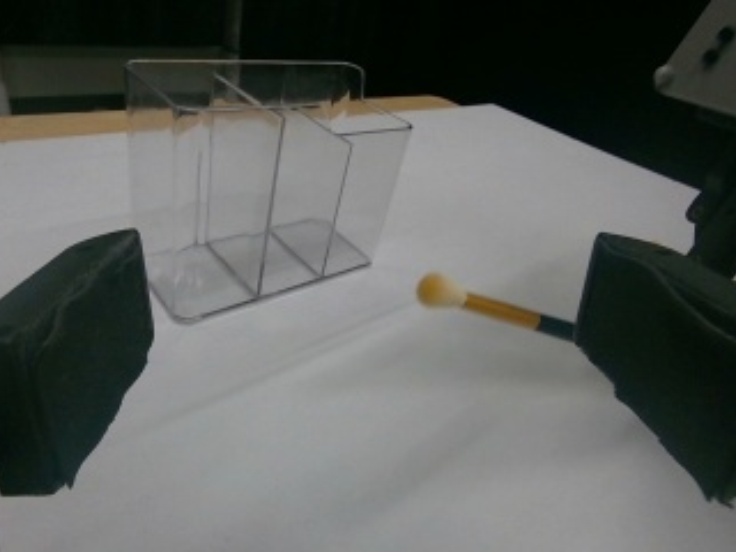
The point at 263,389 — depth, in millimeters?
About 207 mm.
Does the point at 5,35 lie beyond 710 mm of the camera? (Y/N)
Y.
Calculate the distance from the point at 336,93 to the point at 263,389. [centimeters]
About 16.9 cm.
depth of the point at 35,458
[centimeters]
About 6.4 cm.
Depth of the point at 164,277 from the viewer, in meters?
About 0.219 m.
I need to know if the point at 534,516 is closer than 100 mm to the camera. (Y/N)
N.
